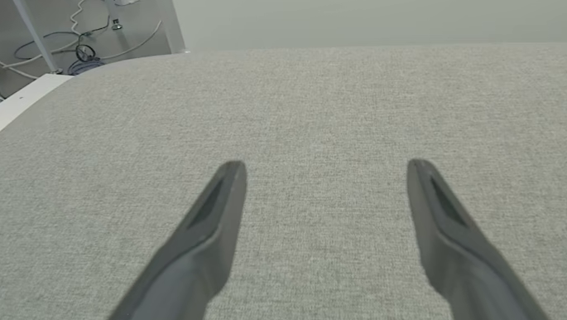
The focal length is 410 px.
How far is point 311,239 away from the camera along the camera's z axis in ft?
0.718

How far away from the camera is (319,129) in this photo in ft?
0.953

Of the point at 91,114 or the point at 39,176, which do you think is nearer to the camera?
the point at 39,176

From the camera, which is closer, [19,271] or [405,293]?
[405,293]

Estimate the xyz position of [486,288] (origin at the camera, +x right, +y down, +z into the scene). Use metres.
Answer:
(0.037, 0.023, 0.071)

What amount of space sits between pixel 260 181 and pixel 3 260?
0.156m

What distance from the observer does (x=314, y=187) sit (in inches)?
9.71

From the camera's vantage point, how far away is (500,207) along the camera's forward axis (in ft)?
0.707

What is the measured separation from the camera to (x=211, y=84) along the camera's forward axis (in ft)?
1.216

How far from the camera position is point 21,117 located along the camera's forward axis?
409mm

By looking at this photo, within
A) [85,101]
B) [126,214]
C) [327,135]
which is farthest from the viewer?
[85,101]

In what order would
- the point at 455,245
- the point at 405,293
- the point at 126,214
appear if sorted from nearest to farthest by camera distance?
the point at 455,245
the point at 405,293
the point at 126,214

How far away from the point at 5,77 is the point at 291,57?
4.279 feet

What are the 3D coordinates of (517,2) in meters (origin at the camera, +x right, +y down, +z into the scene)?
(0.347, -0.234, 0.562)

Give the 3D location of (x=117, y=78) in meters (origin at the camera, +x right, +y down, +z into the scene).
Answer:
(-0.171, -0.085, 0.423)

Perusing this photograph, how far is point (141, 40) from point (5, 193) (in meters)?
1.298

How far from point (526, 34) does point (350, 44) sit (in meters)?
0.273

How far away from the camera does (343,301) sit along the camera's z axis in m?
0.191

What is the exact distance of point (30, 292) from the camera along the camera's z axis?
223mm

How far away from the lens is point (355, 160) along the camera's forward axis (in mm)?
260

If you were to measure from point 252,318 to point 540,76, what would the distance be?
294mm

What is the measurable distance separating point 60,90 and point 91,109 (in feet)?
0.317
